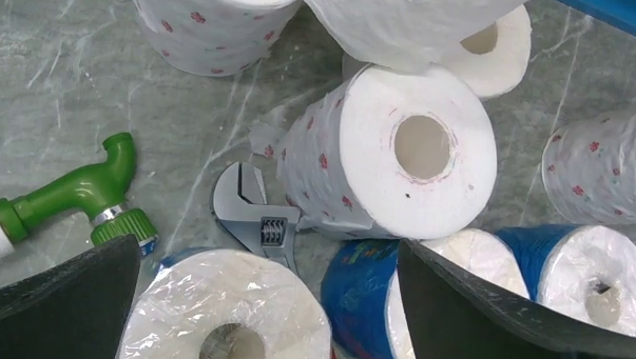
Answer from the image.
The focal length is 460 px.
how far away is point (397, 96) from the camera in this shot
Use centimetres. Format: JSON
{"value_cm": 27.3}
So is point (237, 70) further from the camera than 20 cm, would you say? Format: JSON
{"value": true}
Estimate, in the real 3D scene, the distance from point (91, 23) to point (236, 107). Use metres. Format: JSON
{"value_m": 0.120}
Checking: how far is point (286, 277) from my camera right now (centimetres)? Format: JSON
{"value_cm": 24.5}
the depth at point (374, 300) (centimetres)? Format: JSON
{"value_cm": 28.2}
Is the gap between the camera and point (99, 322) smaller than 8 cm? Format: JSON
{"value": false}
